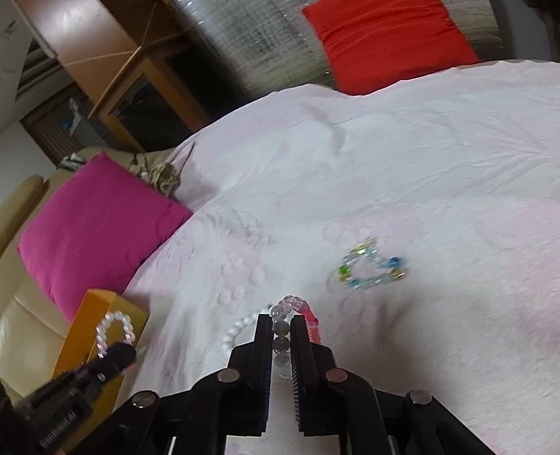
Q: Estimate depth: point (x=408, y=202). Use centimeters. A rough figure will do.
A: Maybe 24 centimeters.
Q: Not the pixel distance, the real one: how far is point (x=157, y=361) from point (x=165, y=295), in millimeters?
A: It's about 116 millimeters.
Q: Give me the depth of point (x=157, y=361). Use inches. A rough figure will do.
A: Somewhere near 11 inches.
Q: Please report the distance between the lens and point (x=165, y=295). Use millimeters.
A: 372 millimeters or so.
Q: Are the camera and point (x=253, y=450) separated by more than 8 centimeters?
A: yep
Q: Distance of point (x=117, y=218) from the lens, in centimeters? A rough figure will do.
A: Maybe 52 centimeters.
